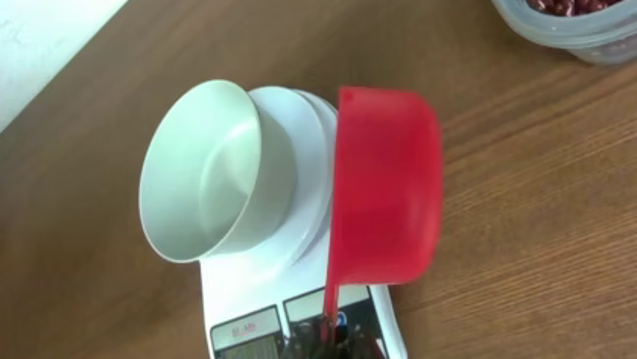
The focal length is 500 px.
Question: As the picture shows it, must the scale seen at x=262, y=280 be moved right or left so that it lines up with the unmoving gripper?
Answer: right

Question: In this image, would the scale seen at x=262, y=280 be right or left of the scoop seen at x=386, y=184?
Answer: left

Question: Should the gripper go up or down in the frame to approach the scoop seen at x=386, y=184?
Answer: up

Question: To reach where the scoop seen at x=386, y=184 sits, must the scale seen at x=262, y=280 move closer to the camera or farther from the camera?
Answer: closer

Question: To drag the scoop seen at x=386, y=184 across to the scale seen at x=262, y=280, does it go up or down in the image?
Answer: down

